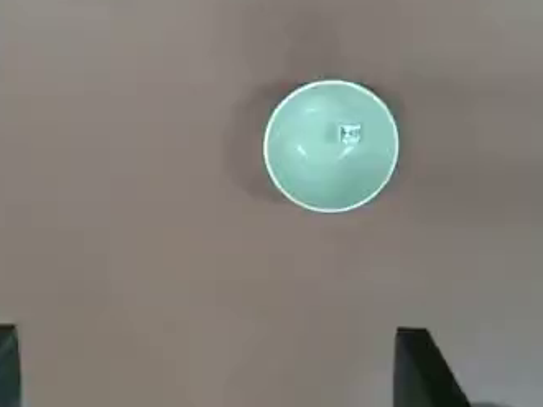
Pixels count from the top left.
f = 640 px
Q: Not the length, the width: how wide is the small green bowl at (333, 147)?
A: 0.124 m
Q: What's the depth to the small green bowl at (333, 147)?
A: 0.614 m
